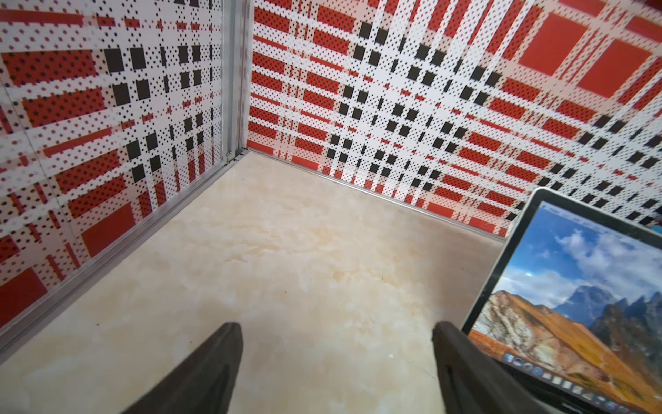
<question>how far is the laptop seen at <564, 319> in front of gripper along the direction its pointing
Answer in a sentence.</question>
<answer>Depth-wise, along the approach, the laptop seen at <564, 319> lies in front of the fingers by 109 mm.</answer>
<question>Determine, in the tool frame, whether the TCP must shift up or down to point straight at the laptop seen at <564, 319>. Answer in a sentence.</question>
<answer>To aim directly at the laptop seen at <564, 319>, the end effector must shift, in its own frame, down.</answer>
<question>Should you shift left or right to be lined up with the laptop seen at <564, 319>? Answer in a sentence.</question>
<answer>The laptop seen at <564, 319> is positioned to the gripper's right.</answer>
